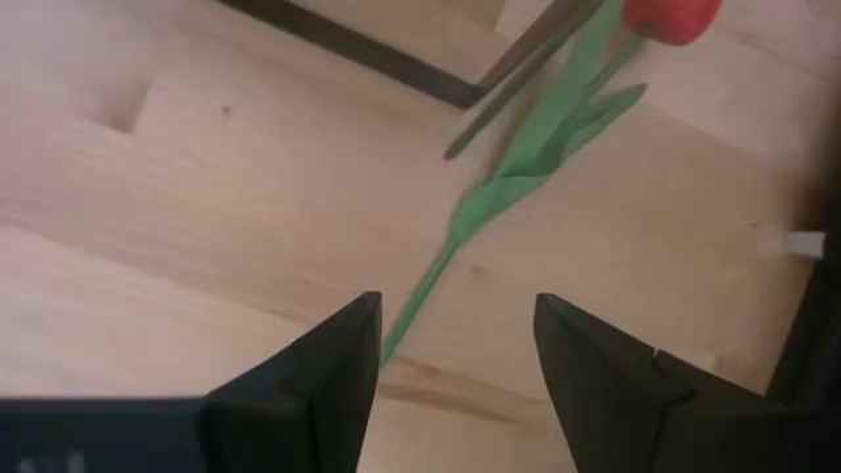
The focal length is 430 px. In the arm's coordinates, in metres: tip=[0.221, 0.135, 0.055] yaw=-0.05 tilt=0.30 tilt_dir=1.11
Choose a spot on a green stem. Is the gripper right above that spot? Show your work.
Green stem: at (448, 250)
Where the gripper would land: (423, 263)
Offset right in the picture ≈ 0.011 m
Offset up in the picture ≈ 0.006 m
Picture right, in the arm's axes = (cos(yaw), sin(yaw)) = (cos(-0.05), sin(-0.05)) = (0.999, -0.050)
Picture up, in the arm's axes = (-sin(yaw), cos(yaw)) = (0.050, 0.999)
Move = offset right × picture right + offset up × picture up = 0.011 × (0.999, -0.050) + 0.006 × (0.050, 0.999) = (0.011, 0.005) m
Target = tip + move = (0.221, 0.135) + (0.011, 0.005) = (0.232, 0.140) m
Distance to move = √(0.011² + 0.005²) = 0.012 m
Lined up (within 0.02 m)? 0.012 < 0.02, so yes
